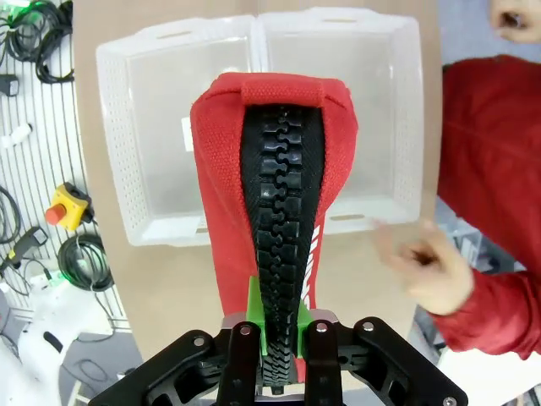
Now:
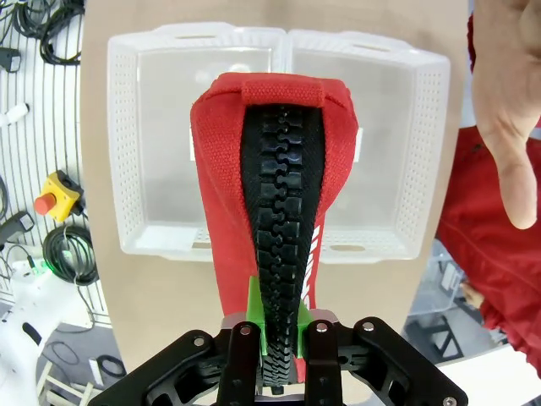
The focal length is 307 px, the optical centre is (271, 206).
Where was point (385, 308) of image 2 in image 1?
[396, 279]
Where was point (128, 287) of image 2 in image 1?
[141, 283]
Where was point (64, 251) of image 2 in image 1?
[79, 260]
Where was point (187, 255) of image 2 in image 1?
[192, 241]
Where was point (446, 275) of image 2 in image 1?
[463, 251]
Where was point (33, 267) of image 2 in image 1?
[50, 279]
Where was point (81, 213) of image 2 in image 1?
[91, 220]
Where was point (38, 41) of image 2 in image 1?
[33, 64]
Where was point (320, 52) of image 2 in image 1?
[294, 34]
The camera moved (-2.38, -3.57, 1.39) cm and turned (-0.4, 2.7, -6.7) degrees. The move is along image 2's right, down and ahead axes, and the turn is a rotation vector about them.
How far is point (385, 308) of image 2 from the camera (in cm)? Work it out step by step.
Same point in image 1: (396, 279)
Lens distortion: too large to triangulate
Estimated depth ~ 53.9 cm
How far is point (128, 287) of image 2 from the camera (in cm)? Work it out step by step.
Same point in image 1: (141, 283)
Lens distortion: too large to triangulate
Estimated depth ~ 49.8 cm
